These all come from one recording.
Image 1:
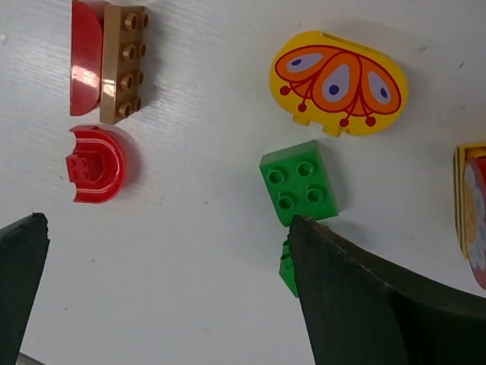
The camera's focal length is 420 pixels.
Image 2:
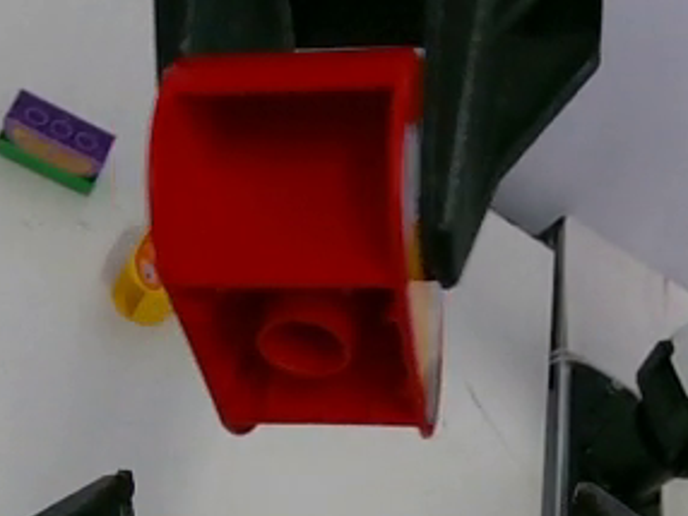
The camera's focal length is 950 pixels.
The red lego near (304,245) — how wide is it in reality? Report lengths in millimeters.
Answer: 31 millimeters
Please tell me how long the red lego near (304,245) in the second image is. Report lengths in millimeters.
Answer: 52 millimeters
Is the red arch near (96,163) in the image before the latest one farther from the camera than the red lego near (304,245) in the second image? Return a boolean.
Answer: true
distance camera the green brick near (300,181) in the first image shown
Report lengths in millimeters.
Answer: 231 millimeters
